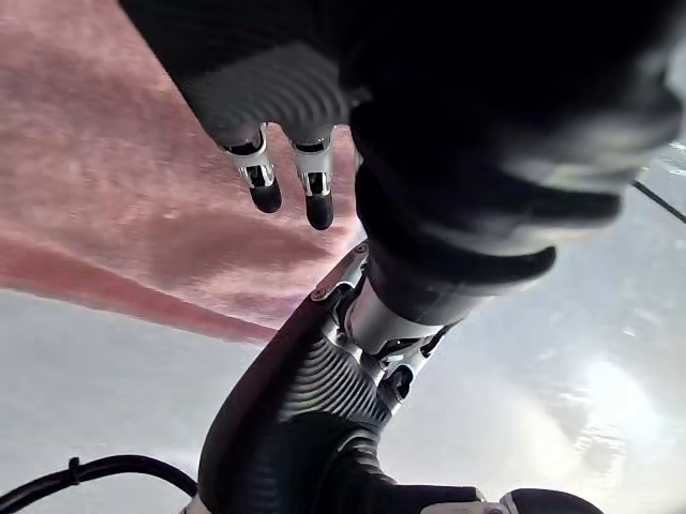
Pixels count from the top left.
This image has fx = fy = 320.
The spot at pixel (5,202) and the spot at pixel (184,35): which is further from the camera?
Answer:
spot at pixel (5,202)
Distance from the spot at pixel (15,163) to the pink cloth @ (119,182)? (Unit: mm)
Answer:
51
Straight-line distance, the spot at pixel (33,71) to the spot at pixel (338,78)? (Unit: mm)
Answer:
186
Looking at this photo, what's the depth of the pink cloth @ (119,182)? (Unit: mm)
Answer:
191
